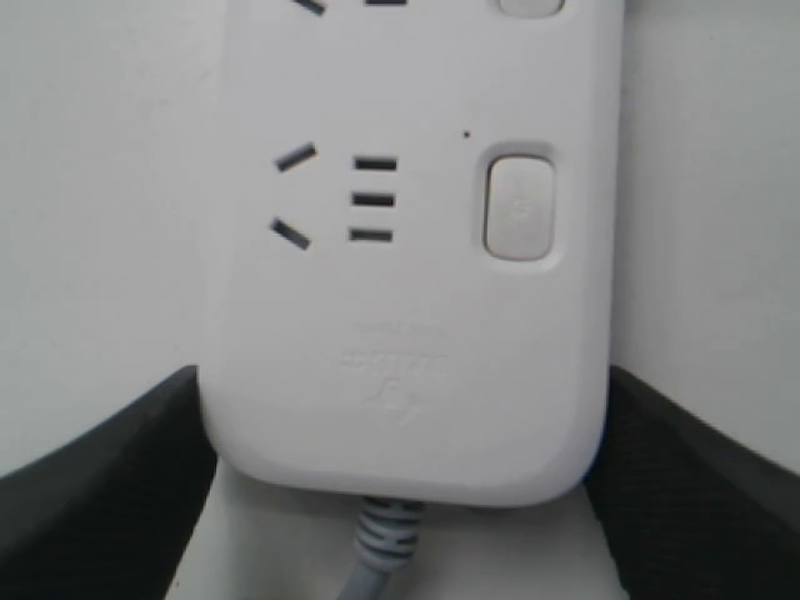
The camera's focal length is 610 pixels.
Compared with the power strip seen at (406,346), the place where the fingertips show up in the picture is lower.
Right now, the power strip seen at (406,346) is 1 inch from the gripper tips.
